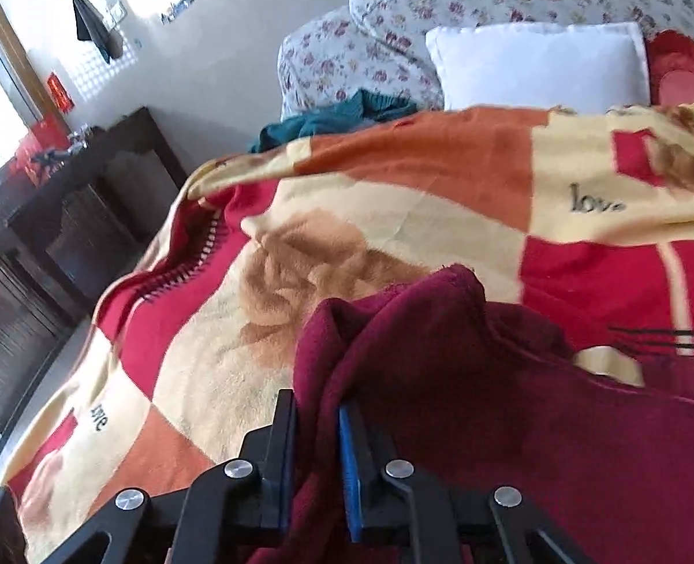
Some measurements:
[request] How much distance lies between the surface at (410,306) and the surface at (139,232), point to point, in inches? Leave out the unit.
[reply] 96.5
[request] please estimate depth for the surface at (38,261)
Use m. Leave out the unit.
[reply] 0.985
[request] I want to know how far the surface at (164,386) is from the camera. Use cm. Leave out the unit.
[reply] 25.2
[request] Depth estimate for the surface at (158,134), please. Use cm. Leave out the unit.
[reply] 144.9
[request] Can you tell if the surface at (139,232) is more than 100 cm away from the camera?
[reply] Yes
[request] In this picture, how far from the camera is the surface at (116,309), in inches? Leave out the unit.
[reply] 15.1
